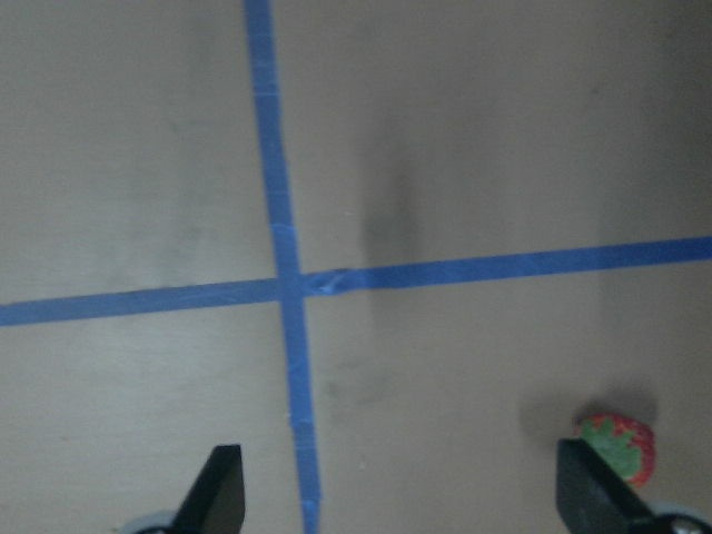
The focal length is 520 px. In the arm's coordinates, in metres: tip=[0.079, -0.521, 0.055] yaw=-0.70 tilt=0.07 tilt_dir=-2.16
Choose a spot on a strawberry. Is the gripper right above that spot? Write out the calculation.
Strawberry: at (621, 439)
Spot straight below the gripper: (385, 375)
Gap right in the image ~ 0.092 m
Gap up in the image ~ -0.021 m
Image right, in the arm's axes = (cos(yaw), sin(yaw)) = (cos(-0.70), sin(-0.70)) = (0.765, -0.644)
Image up, in the arm's axes = (-sin(yaw), cos(yaw)) = (0.644, 0.765)
Move = gap right * image right + gap up * image up = 0.092 * (0.765, -0.644) + (-0.021) * (0.644, 0.765) = (0.057, -0.075) m
Goal = tip + move = (0.079, -0.521) + (0.057, -0.075) = (0.136, -0.596) m
Distance to move = sqrt(0.057**2 + (-0.075)**2) = 0.094 m
Lined up (within 0.02 m)? 0.094 >= 0.02, so no
